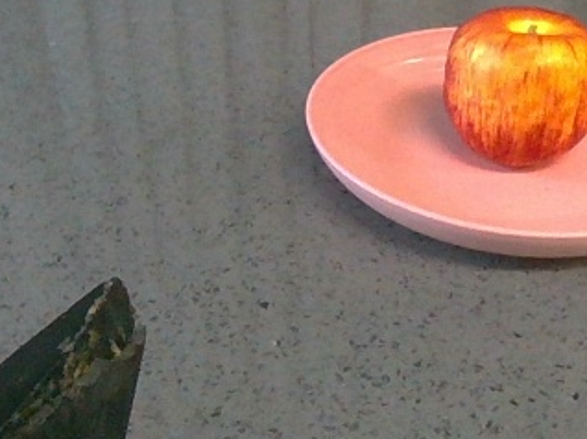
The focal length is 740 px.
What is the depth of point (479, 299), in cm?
26.6
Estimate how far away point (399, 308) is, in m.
0.262
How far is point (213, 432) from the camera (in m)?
0.215
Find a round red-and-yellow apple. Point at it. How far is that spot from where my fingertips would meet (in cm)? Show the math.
Where the fingertips would meet: at (427, 289), depth ≈ 10.2 cm
Round red-and-yellow apple: at (525, 67), depth ≈ 29.3 cm
Ahead = object depth - fingertip depth = 29.3 - 10.2 = 19.1 cm
Right of the fingertips ≈ 5.6 cm
Down from the fingertips ≈ -4.8 cm
Straight-line distance = sqrt(ahead^2 + right^2 + down^2) = sqrt(19.1^2 + 5.6^2 + (-4.8)^2) = 20.5 cm
